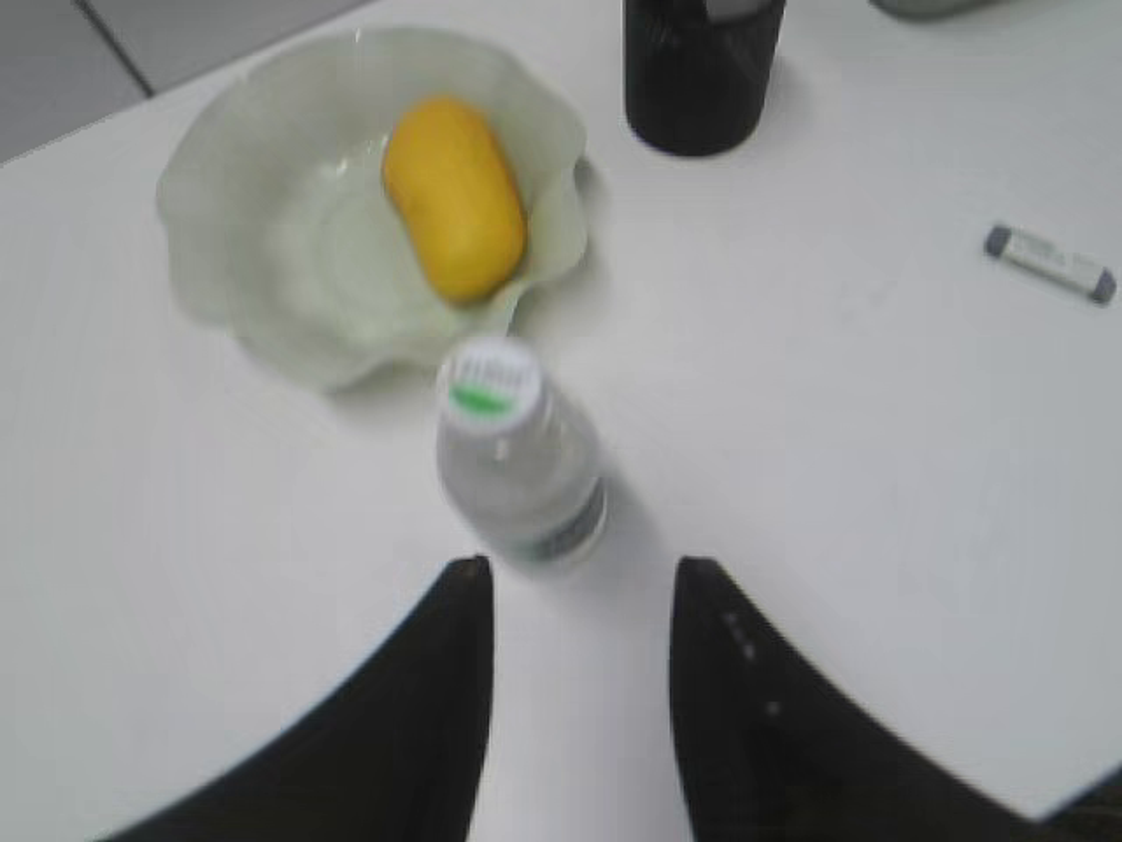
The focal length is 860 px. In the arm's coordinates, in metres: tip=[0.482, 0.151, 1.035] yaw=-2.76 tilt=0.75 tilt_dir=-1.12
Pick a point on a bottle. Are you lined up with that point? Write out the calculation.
Bottle: pixel (516, 446)
Where the gripper would land if it went straight down: (603, 706)
Gap right in the image ≈ -0.024 m
Gap up in the image ≈ 0.068 m
Image right, in the arm's axes = (cos(yaw), sin(yaw)) = (cos(-2.76), sin(-2.76)) = (-0.928, -0.372)
Image up, in the arm's axes = (-sin(yaw), cos(yaw)) = (0.372, -0.928)
Move = gap right × image right + gap up × image up = -0.024 × (-0.928, -0.372) + 0.068 × (0.372, -0.928) = (0.048, -0.054) m
Goal = tip + move = (0.482, 0.151) + (0.048, -0.054) = (0.530, 0.097) m
Length of the move = √(0.048² + (-0.054)²) = 0.072 m
Lined up (within 0.02 m)? 0.072 ≥ 0.02, so no
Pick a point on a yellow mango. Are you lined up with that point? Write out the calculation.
Yellow mango: pixel (446, 174)
Where the gripper would land if it went straight down: (603, 706)
Gap right in the image ≈ -0.074 m
Gap up in the image ≈ 0.238 m
Image right, in the arm's axes = (cos(yaw), sin(yaw)) = (cos(-2.76), sin(-2.76)) = (-0.928, -0.372)
Image up, in the arm's axes = (-sin(yaw), cos(yaw)) = (0.372, -0.928)
Move = gap right × image right + gap up × image up = -0.074 × (-0.928, -0.372) + 0.238 × (0.372, -0.928) = (0.157, -0.193) m
Goal = tip + move = (0.482, 0.151) + (0.157, -0.193) = (0.639, -0.042) m
Length of the move = √(0.157² + (-0.193)²) = 0.249 m
Lined up (within 0.02 m)? 0.249 ≥ 0.02, so no
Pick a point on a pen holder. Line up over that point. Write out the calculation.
Pen holder: pixel (695, 71)
Where the gripper would land if it went straight down: (603, 706)
Gap right in the image ≈ 0.046 m
Gap up in the image ≈ 0.289 m
Image right, in the arm's axes = (cos(yaw), sin(yaw)) = (cos(-2.76), sin(-2.76)) = (-0.928, -0.372)
Image up, in the arm's axes = (-sin(yaw), cos(yaw)) = (0.372, -0.928)
Move = gap right × image right + gap up × image up = 0.046 × (-0.928, -0.372) + 0.289 × (0.372, -0.928) = (0.065, -0.285) m
Goal = tip + move = (0.482, 0.151) + (0.065, -0.285) = (0.547, -0.134) m
Length of the move = √(0.065² + (-0.285)²) = 0.292 m
Lined up before moving (within 0.02 m)? 0.292 ≥ 0.02, so no
